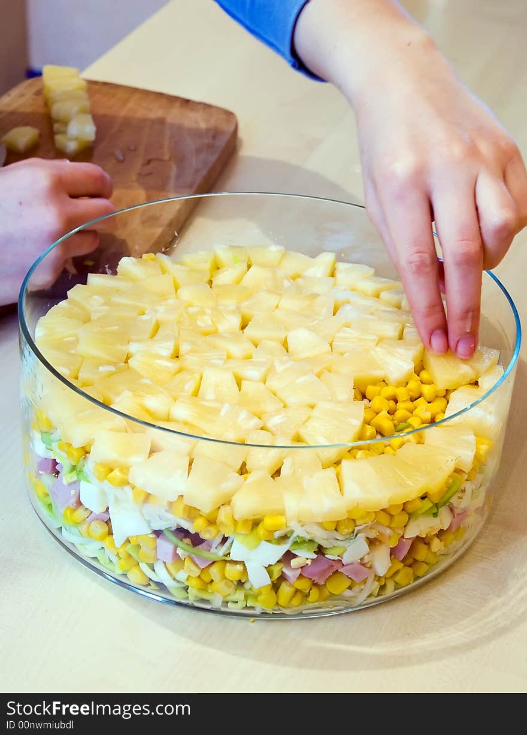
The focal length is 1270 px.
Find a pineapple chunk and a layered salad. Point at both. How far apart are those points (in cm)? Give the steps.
Pineapple chunk: at (333, 423), depth ≈ 57.4 cm
Layered salad: at (257, 429), depth ≈ 57.5 cm
Difference in the image plane ≈ 3.4 cm
Depth difference = 57.5 - 57.4 = 0.1 cm
Total distance = sqrt(difference in the image plane^2 + depth difference^2) = sqrt(3.4^2 + 0.1^2) = 3.4 cm
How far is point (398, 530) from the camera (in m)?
0.550
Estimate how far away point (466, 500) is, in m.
0.573
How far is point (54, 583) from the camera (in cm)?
58.3
